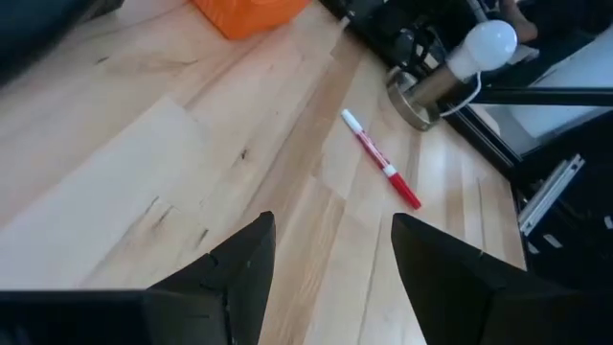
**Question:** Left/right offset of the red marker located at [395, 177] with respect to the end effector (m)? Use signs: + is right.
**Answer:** 0.084

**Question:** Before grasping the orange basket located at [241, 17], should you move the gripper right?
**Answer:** No.

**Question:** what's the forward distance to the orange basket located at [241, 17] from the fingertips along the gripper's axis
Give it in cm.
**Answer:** 20.5

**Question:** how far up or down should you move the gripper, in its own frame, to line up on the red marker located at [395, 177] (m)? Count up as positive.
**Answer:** -0.064

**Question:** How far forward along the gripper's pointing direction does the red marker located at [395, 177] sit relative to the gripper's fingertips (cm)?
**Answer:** 22.5

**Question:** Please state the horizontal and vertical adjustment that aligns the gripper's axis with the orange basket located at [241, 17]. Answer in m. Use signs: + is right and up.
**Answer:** -0.070, 0.093

